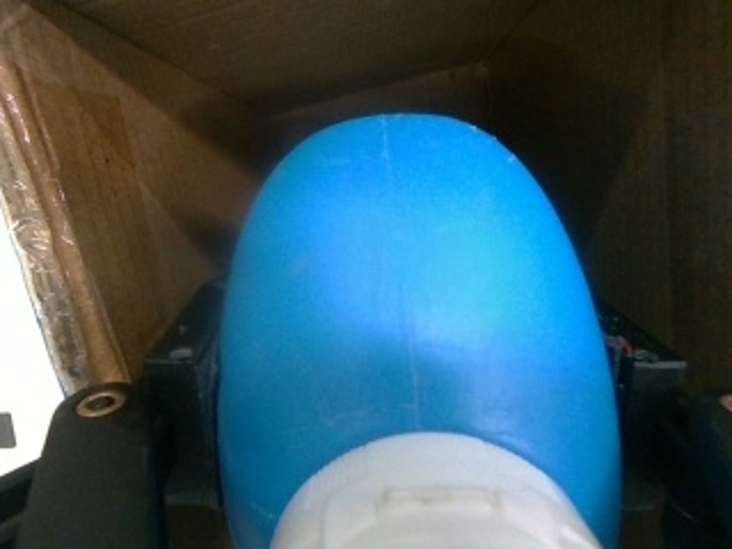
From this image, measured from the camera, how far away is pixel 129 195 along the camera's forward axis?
0.082 m

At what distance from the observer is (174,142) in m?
0.105

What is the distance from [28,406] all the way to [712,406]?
302 mm

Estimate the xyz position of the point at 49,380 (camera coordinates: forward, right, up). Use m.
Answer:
(0.253, -0.169, -0.057)

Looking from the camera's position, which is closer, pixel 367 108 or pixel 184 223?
pixel 184 223

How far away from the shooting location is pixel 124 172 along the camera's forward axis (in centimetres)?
8.2

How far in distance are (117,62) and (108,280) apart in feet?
0.131

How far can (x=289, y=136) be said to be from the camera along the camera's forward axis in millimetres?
212

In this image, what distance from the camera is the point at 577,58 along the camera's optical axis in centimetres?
11.7

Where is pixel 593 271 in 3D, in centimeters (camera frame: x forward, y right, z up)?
(12.5, 5.6, 0.1)

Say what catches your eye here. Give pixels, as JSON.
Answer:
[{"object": "blue bottle", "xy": [410, 332]}]

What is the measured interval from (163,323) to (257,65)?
8.1 cm

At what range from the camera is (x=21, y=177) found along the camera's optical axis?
59 millimetres

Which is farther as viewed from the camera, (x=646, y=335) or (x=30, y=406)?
(x=30, y=406)

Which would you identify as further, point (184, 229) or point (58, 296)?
point (184, 229)

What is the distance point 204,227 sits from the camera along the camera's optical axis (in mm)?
106

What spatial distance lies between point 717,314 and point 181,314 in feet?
0.282

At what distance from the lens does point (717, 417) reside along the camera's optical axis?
0.063 m
